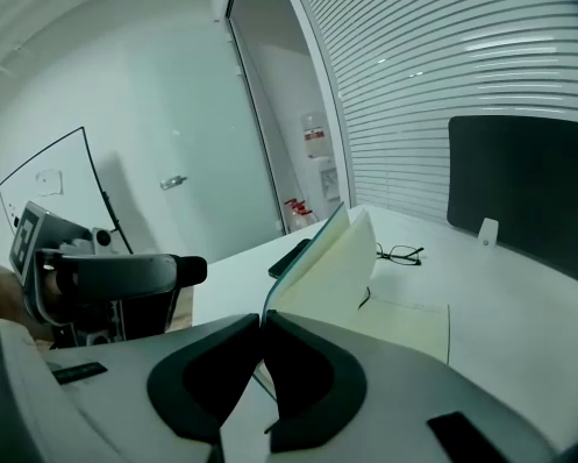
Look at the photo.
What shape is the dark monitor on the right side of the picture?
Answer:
It is a rectangle with rounded corners.
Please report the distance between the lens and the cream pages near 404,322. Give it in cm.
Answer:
20.6 cm
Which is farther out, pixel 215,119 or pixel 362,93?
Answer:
pixel 215,119
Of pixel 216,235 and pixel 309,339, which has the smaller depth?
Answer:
pixel 309,339
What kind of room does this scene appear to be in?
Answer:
An office
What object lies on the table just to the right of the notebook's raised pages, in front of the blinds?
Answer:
A pair of glasses
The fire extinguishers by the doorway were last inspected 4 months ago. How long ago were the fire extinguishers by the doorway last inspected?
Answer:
4 months ago
